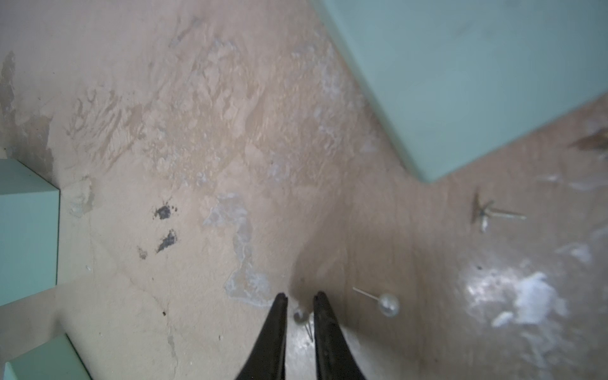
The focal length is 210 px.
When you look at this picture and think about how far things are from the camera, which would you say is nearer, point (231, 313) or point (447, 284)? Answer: Point (447, 284), by the look of it.
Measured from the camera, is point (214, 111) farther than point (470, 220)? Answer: Yes.
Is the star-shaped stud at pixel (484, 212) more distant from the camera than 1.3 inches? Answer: Yes.
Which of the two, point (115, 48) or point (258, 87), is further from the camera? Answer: It would be point (115, 48).
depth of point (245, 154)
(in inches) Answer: That's 4.4 inches.
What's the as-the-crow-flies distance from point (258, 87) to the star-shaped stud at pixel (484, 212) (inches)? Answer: Estimated: 4.2 inches.
